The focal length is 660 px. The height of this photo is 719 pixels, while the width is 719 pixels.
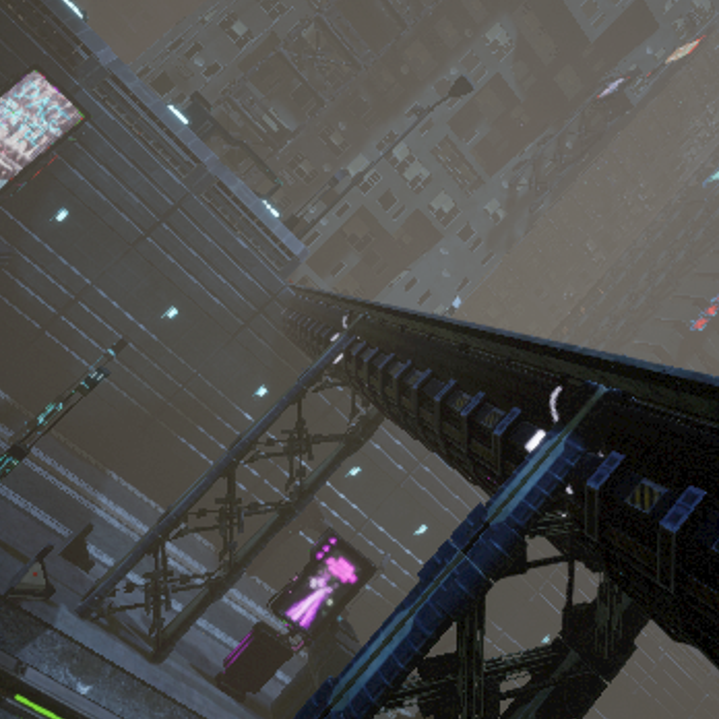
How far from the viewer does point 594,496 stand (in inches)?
291

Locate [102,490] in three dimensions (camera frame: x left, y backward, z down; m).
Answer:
(10.60, -30.51, 5.58)

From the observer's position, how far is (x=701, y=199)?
6148 cm

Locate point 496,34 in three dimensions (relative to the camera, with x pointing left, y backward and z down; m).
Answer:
(-10.70, -49.37, -24.91)

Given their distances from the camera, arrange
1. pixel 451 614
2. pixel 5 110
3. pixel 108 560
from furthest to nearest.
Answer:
pixel 5 110 → pixel 108 560 → pixel 451 614

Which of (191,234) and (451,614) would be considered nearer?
(451,614)

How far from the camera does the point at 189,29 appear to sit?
44.9 metres

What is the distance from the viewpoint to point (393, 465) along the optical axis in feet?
121

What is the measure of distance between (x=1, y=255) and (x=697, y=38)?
4838 cm

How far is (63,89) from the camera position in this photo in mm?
29628

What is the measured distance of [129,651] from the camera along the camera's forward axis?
2093 centimetres

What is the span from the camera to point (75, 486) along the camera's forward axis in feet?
94.1

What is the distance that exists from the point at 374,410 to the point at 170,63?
1282 inches

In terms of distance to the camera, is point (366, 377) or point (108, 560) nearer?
point (366, 377)

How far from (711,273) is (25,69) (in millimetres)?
52475

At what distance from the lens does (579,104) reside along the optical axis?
51.6 m

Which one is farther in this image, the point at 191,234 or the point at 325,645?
the point at 191,234

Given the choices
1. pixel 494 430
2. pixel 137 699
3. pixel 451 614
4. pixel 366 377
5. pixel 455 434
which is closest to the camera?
pixel 451 614

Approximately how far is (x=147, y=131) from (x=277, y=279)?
866 centimetres

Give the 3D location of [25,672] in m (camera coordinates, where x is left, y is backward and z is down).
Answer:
(7.84, -17.67, 7.57)

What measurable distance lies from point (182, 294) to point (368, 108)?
22904 millimetres

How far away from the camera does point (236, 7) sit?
148ft

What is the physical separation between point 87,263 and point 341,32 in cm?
2378
